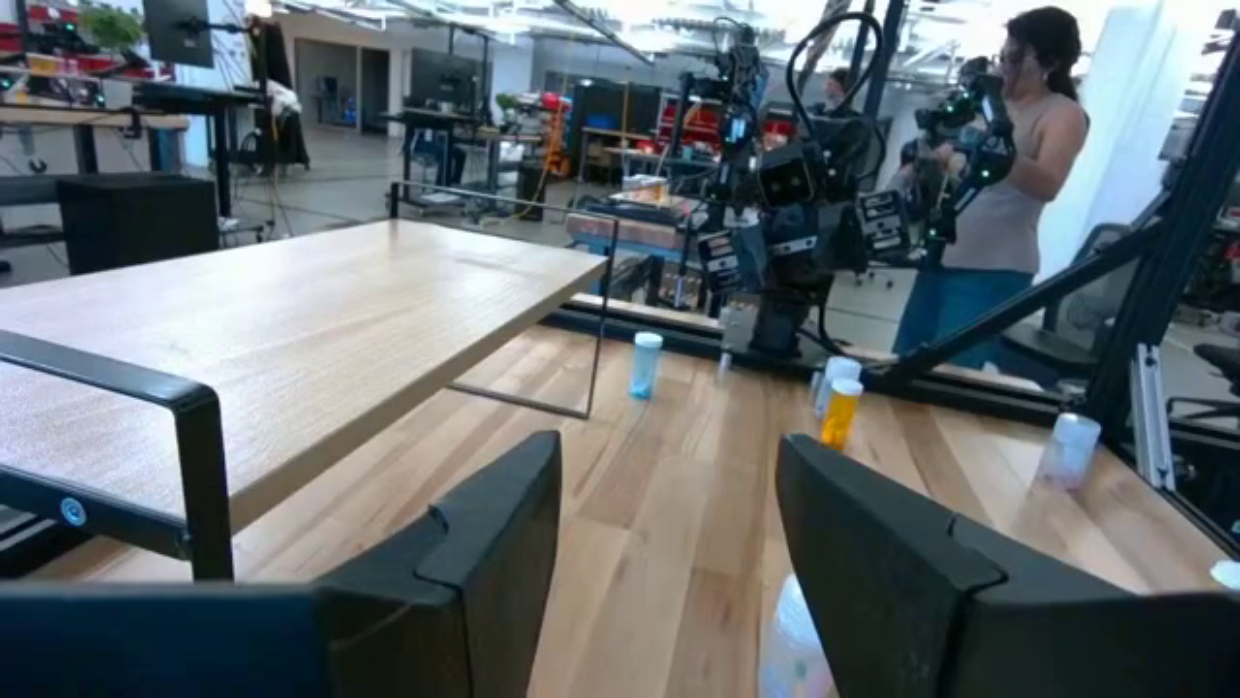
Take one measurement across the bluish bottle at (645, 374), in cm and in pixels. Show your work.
Actual size ~ 6.8 cm
Opposite edges: (643, 399), (649, 331)
Size in pixels = sqrt((649 - 643)**2 + (399 - 331)**2) = 68 px
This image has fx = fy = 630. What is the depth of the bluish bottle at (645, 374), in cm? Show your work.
Depth = focal length * actual size / size in pixels = 630 * 6.8 / 68 = 63.0 cm
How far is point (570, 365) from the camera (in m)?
0.68
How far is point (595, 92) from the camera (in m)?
3.87
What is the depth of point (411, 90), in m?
4.04
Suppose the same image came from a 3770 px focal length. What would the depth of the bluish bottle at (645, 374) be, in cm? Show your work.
Depth = focal length * actual size / size in pixels = 3770 * 6.8 / 68 = 377.0 cm
